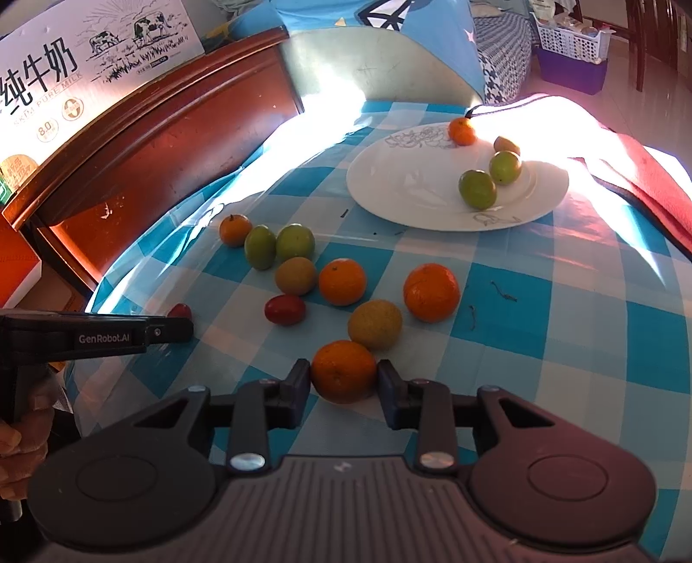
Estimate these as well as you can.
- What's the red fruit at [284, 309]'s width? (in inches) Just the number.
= 1.1
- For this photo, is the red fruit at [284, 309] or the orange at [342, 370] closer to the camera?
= orange
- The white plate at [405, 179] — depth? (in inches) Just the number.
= 11.0
